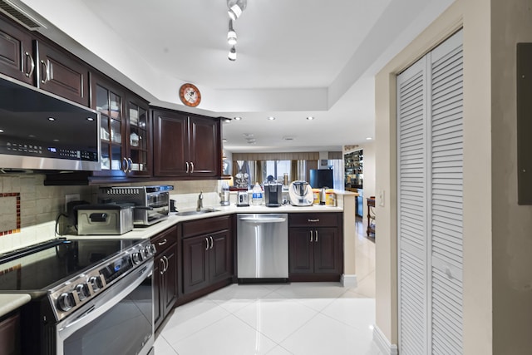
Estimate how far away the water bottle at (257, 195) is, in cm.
338.1
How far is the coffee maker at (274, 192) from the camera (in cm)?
316.2
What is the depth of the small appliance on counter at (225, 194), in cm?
344.9
